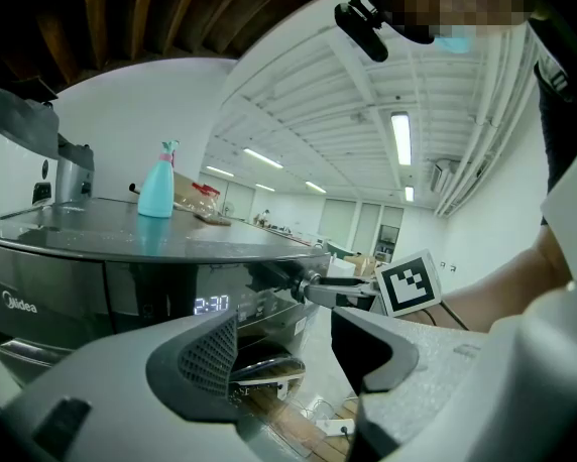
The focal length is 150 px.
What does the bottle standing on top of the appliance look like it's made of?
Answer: Plastic
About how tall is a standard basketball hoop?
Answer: The rim of a standard basketball hoop is about 3 metres (10 feet) above the floor.
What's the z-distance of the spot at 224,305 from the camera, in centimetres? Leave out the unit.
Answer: 15.2
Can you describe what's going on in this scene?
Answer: A gripper is held close to a dark Midea appliance with a lit digital display, and a bottle and other items sit on top of it. A person's arm is visible on the right, near a block with a black and white square marker. Behind is a large white room with exposed ceiling beams and long bright lights.
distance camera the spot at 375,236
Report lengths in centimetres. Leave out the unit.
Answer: 475.6
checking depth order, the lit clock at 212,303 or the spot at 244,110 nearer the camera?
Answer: lit clock at 212,303
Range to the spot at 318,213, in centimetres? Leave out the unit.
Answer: 527.5
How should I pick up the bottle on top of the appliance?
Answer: Grip its body, keeping clear of the trigger.
